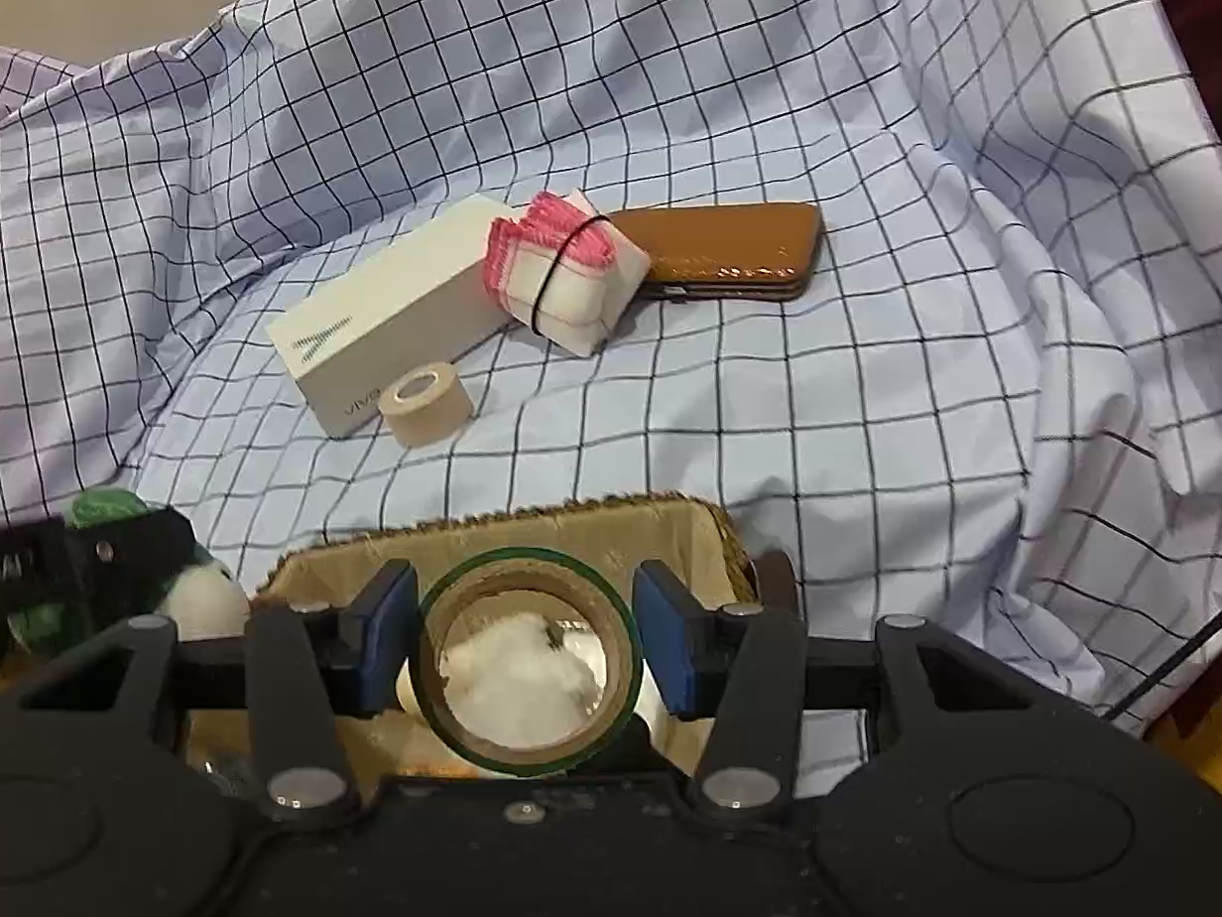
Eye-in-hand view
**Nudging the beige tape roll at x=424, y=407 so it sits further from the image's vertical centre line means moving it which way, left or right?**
Left.

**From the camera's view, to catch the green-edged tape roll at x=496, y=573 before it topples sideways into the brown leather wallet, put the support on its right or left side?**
Right.

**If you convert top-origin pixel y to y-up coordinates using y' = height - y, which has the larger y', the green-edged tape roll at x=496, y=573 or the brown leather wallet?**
The brown leather wallet.

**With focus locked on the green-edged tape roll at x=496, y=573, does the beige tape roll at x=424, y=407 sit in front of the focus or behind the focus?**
Behind the focus.

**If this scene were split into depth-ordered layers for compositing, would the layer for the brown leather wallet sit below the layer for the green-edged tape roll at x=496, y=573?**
Yes.

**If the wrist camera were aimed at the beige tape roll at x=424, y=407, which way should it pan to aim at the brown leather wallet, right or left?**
Right.

